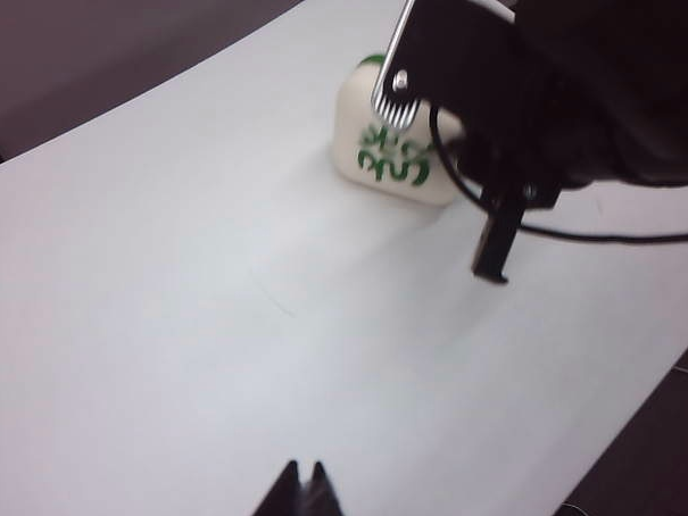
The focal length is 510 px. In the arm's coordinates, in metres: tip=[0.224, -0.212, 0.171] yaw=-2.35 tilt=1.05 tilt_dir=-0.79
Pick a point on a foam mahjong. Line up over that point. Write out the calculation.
Foam mahjong: pixel (373, 142)
Where the gripper would land: below the picture
Gap right in the picture ≈ 0.023 m
Gap up in the picture ≈ 0.239 m
Picture right, in the arm's axes = (cos(yaw), sin(yaw)) = (cos(-2.35), sin(-2.35)) = (-0.703, -0.711)
Picture up, in the arm's axes = (-sin(yaw), cos(yaw)) = (0.711, -0.703)
Move = gap right · picture right + gap up · picture up = 0.023 · (-0.703, -0.711) + 0.239 · (0.711, -0.703) = (0.154, -0.184) m
Goal = tip + move = (0.224, -0.212) + (0.154, -0.184) = (0.378, -0.396) m
Length of the move = √(0.154² + (-0.184)²) = 0.240 m
Already lined up (within 0.02 m)? 0.240 ≥ 0.02, so no
